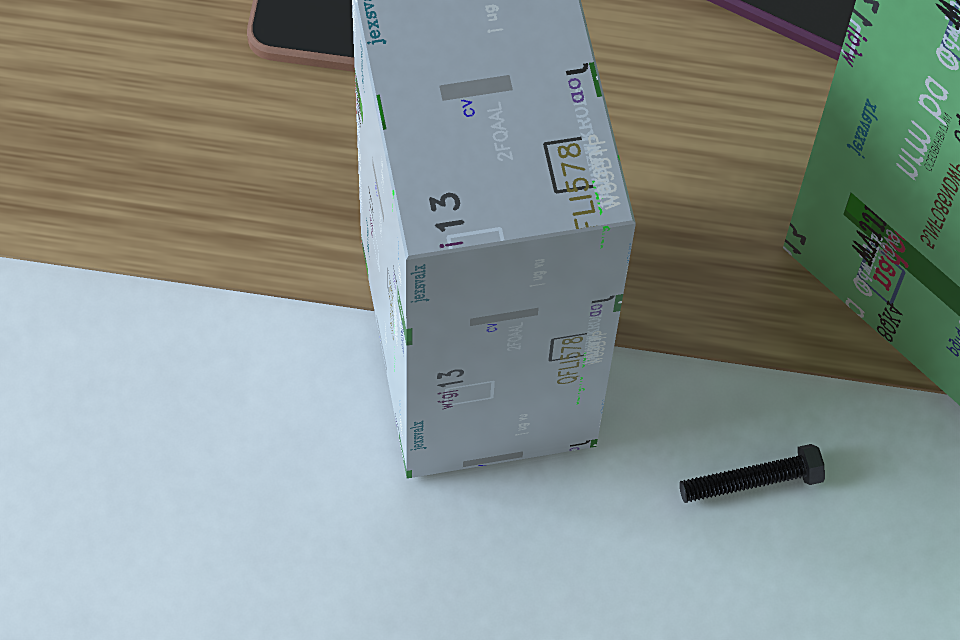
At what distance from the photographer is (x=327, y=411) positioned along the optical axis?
2.795ft

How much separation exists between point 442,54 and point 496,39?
1.7 cm

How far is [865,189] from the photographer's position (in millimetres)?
806

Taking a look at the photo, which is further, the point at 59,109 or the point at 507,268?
the point at 59,109

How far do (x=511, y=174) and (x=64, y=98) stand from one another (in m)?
0.26

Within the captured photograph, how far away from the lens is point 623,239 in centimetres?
70.6

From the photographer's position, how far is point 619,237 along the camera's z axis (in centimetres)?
70.4

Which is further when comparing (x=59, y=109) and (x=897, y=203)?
(x=59, y=109)

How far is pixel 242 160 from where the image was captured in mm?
891

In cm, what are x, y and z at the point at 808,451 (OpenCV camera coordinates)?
(11.1, 4.4, 83.6)

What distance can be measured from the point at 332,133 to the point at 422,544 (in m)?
0.16

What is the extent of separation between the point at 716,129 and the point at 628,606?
0.607ft

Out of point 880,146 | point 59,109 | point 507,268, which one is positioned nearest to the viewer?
point 507,268

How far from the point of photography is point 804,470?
83.7cm

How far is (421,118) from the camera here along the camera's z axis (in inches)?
27.97

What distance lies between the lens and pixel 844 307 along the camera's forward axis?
2.860ft

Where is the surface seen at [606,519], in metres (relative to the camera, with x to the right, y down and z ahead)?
(0.043, 0.067, 0.837)
